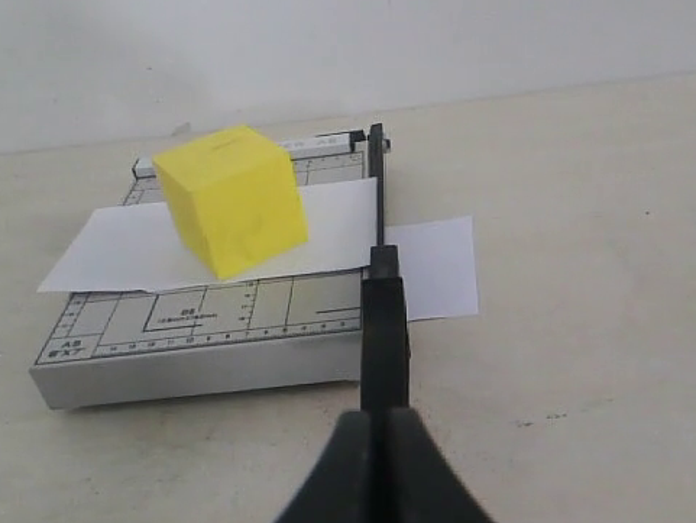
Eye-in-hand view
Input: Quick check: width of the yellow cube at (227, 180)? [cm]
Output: Around 7.9 cm across.
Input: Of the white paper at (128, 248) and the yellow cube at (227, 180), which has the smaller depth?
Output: The yellow cube is nearer.
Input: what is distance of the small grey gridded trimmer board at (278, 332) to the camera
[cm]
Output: About 36.8 cm from the camera.
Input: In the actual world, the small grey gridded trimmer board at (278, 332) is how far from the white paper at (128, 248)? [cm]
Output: Close to 14.3 cm.
